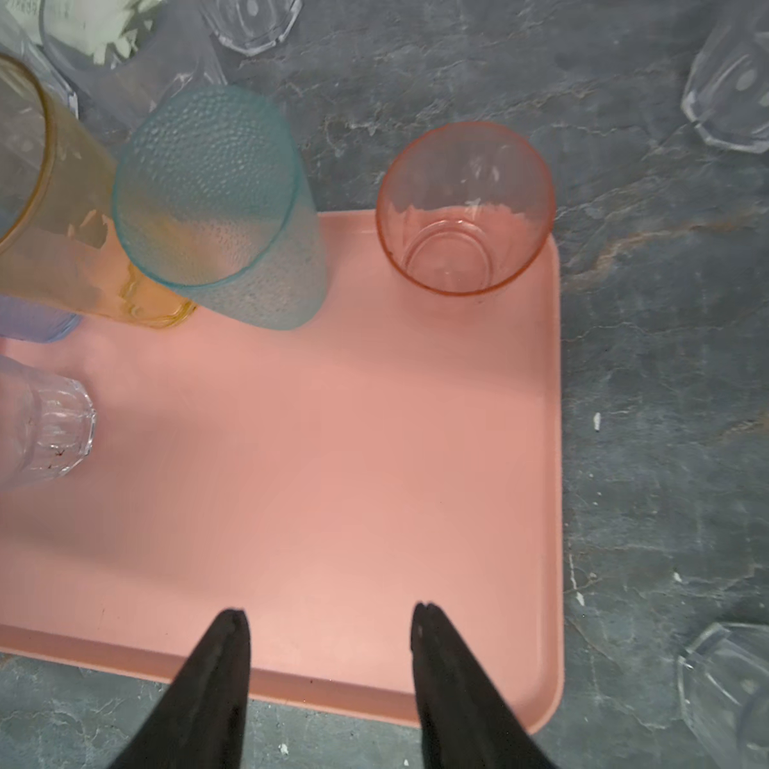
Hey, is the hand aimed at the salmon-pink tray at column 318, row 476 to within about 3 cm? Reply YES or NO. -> NO.
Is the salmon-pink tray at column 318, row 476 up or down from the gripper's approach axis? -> Down.
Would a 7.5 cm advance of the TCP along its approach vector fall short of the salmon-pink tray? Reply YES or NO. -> YES.
